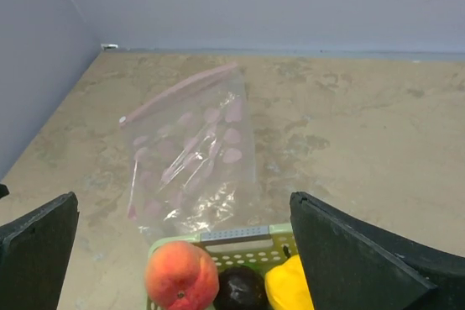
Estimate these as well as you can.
Q: For an arm entering from the right edge of the camera's view, which of the yellow pepper at pixel x=286, y=283 or the peach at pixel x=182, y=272 is first in line?
A: the yellow pepper
Q: Starting at the peach in the picture, which horizontal direction leads away from the yellow pepper at pixel x=286, y=283, left or right?
A: left
